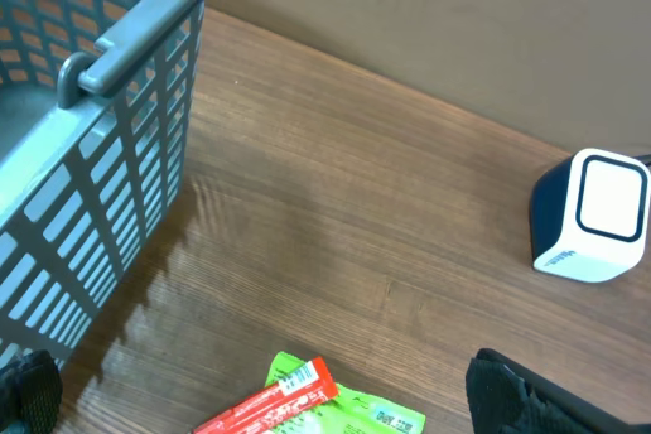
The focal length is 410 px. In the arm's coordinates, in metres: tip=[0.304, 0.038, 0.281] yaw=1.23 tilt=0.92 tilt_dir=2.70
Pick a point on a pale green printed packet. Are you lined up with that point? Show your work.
Pale green printed packet: at (358, 424)
Going straight down, the gripper lands at: (221, 413)
Gap right in the picture ≈ 0.117 m
Gap up in the picture ≈ -0.008 m
Picture right, in the arm's axes = (cos(yaw), sin(yaw)) = (cos(1.23), sin(1.23)) = (0.334, 0.942)
Picture up, in the arm's axes = (-sin(yaw), cos(yaw)) = (-0.942, 0.334)
Move = gap right × picture right + gap up × picture up = 0.117 × (0.334, 0.942) + (-0.008) × (-0.942, 0.334) = (0.047, 0.108) m
Target = tip + move = (0.304, 0.038) + (0.047, 0.108) = (0.351, 0.146) m
Distance to move = √(0.047² + 0.108²) = 0.118 m
Lined up (within 0.02 m)? 0.118 ≥ 0.02, so no
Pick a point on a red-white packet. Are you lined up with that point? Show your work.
Red-white packet: at (305, 389)
Going straight down, the gripper lands at: (221, 413)
Gap right in the picture ≈ 0.069 m
Gap up in the picture ≈ 0.019 m
Picture right, in the arm's axes = (cos(yaw), sin(yaw)) = (cos(1.23), sin(1.23)) = (0.334, 0.942)
Picture up, in the arm's axes = (-sin(yaw), cos(yaw)) = (-0.942, 0.334)
Move = gap right × picture right + gap up × picture up = 0.069 × (0.334, 0.942) + 0.019 × (-0.942, 0.334) = (0.005, 0.071) m
Target = tip + move = (0.304, 0.038) + (0.005, 0.071) = (0.309, 0.109) m
Distance to move = √(0.005² + 0.071²) = 0.071 m
Lined up (within 0.02 m)? 0.071 ≥ 0.02, so no
